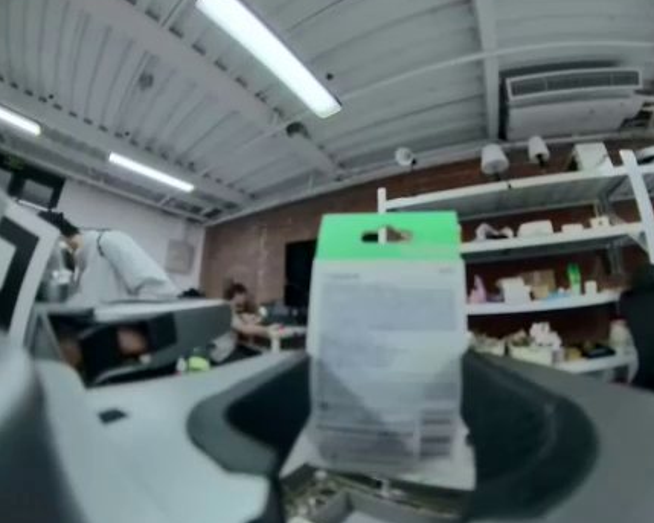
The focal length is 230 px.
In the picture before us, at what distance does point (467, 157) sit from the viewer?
1.959m

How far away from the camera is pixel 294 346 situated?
9.918ft

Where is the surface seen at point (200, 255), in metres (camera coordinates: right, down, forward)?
(-2.982, -0.105, 5.298)

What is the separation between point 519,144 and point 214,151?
3677 mm

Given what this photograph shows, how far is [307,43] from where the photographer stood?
52.31 inches

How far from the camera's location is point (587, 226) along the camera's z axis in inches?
45.49

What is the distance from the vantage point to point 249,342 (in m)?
3.426

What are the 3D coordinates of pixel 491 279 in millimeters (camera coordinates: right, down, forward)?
(1421, 189, 1665)

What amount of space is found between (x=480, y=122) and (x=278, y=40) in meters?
2.087

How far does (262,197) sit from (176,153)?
1678 millimetres

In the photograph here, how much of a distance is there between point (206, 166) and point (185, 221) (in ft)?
7.546

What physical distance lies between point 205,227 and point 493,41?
605.3 centimetres

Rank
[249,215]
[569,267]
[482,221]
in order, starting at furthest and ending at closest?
[249,215], [482,221], [569,267]

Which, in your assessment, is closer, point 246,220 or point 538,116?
point 538,116

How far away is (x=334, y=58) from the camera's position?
144.4cm

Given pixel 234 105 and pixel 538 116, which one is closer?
pixel 538 116

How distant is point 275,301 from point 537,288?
2.761 m

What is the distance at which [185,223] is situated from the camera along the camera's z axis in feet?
16.645

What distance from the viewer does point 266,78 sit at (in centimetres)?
170.7

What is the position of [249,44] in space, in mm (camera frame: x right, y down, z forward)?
(-547, -1262, 1051)

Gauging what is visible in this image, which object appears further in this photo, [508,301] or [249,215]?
[249,215]

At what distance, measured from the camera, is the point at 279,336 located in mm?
2335

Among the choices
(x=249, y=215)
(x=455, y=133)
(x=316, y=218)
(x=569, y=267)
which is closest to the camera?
(x=569, y=267)
